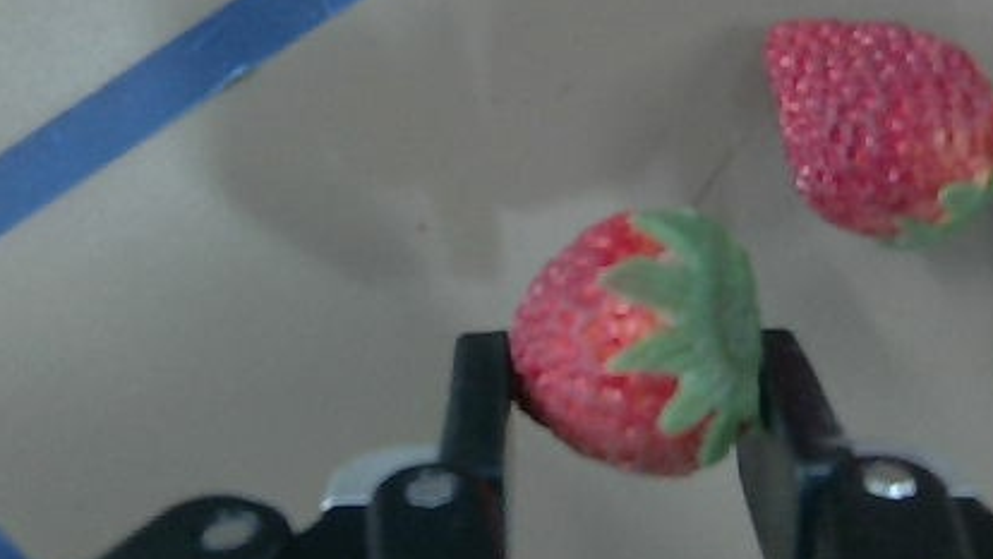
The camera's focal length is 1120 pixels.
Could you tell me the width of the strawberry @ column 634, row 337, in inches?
1.2 in
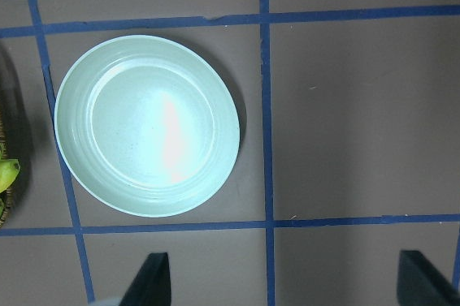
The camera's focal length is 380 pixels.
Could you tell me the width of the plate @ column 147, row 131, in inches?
7.8 in
